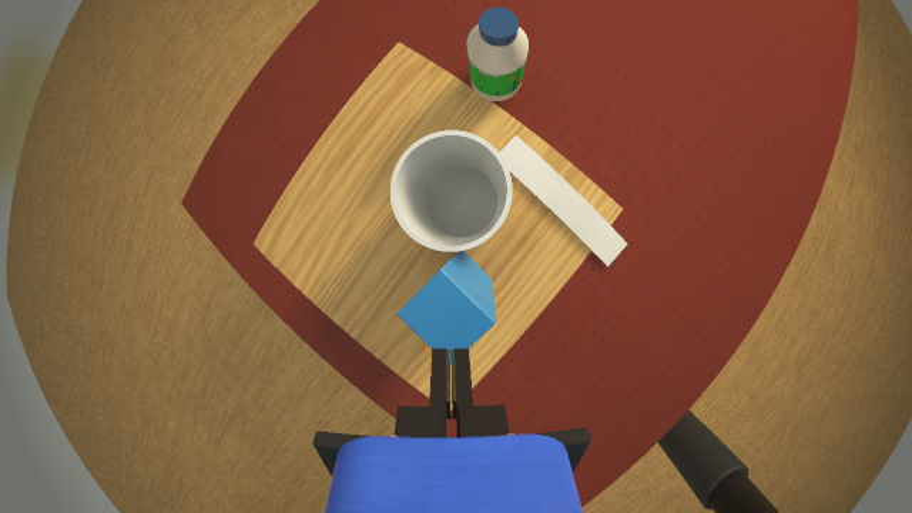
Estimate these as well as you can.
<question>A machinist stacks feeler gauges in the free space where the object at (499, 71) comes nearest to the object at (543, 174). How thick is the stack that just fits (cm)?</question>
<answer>About 4 cm</answer>
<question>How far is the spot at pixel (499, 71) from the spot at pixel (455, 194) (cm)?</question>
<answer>About 12 cm</answer>
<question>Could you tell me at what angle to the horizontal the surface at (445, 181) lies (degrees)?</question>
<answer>About 1°</answer>
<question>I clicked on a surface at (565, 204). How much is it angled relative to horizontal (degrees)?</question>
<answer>About 0°</answer>
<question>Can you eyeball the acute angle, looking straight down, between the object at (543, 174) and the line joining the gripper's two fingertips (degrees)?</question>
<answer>About 43°</answer>
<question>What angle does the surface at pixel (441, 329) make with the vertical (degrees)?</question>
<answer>About 90°</answer>
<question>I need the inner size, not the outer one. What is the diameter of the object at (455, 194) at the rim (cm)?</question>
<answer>About 8 cm</answer>
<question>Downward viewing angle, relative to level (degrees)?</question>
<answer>About 83°</answer>
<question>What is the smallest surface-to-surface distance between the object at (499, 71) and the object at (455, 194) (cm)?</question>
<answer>About 7 cm</answer>
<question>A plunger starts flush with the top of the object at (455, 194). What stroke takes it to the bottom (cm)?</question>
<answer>About 10 cm</answer>
